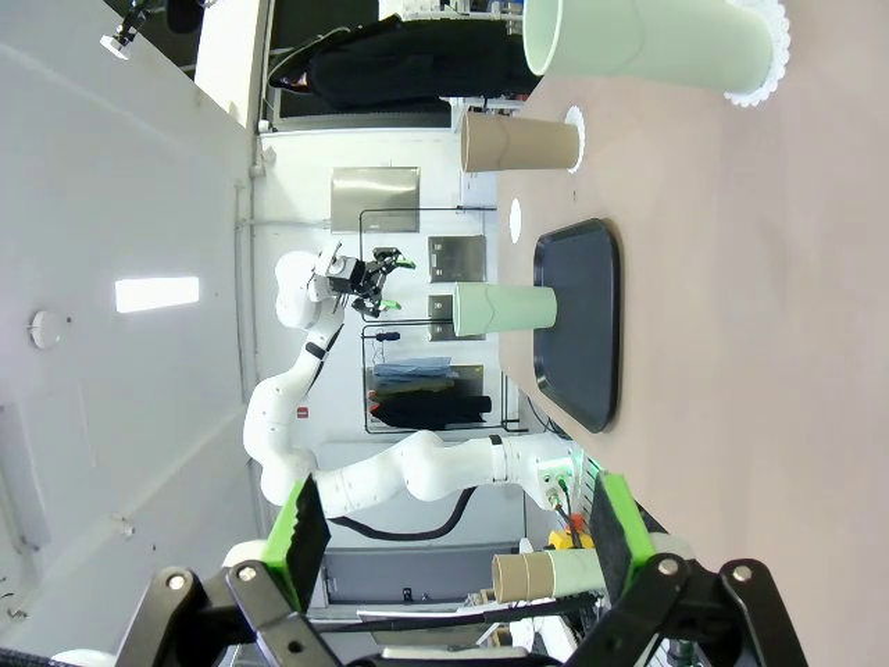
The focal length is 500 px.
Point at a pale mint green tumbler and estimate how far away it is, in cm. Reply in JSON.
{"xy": [486, 309], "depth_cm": 76.3}
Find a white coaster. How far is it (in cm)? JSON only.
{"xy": [745, 97], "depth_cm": 29.0}
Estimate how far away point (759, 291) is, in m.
0.307
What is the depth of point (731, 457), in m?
0.341
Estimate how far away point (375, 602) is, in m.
4.794
